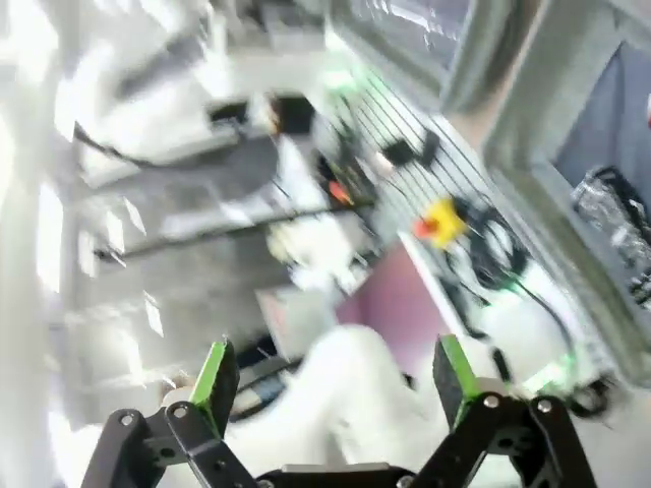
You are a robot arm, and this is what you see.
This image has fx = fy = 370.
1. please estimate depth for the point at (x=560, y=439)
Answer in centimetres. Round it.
7
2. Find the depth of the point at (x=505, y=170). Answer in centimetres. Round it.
34
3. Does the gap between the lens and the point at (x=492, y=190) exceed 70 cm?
no
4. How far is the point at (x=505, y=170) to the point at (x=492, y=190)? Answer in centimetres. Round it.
3
